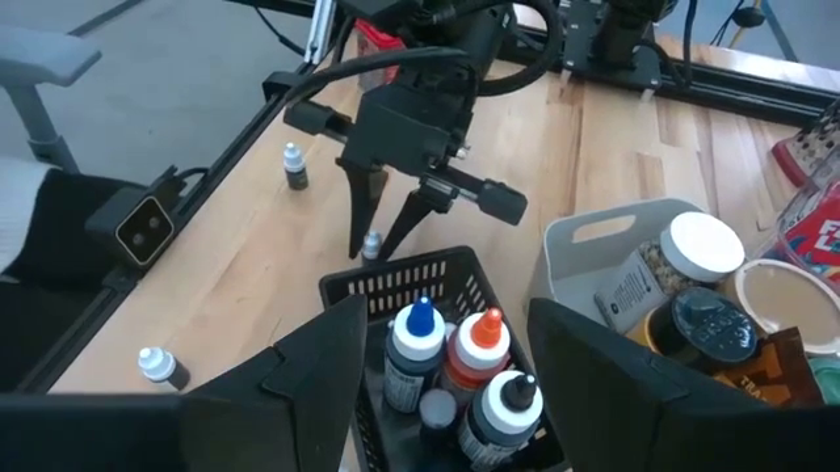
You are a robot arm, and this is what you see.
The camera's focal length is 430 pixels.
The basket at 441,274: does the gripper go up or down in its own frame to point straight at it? Down
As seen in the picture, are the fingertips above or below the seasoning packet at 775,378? Above
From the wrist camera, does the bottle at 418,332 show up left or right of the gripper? Left
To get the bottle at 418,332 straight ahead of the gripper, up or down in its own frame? Down
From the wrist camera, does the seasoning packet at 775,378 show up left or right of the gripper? Right
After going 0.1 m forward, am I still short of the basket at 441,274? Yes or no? Yes
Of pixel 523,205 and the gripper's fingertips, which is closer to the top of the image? Pixel 523,205
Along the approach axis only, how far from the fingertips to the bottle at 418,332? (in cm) About 9.5 cm
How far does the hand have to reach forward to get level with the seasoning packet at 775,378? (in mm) About 75 mm
